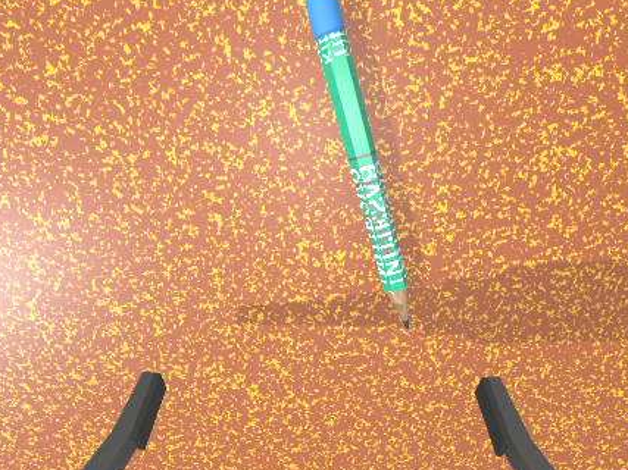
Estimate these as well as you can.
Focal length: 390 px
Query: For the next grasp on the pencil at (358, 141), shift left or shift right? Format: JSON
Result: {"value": "right"}
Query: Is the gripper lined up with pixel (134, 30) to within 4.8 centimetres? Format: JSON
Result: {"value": false}
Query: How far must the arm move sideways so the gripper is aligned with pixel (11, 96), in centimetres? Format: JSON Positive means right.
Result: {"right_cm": -10.2}
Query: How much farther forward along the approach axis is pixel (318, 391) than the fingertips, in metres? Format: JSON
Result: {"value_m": 0.018}
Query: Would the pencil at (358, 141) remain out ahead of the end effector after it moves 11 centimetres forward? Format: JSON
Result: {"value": false}
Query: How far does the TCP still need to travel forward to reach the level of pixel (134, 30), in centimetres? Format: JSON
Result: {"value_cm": 6.3}
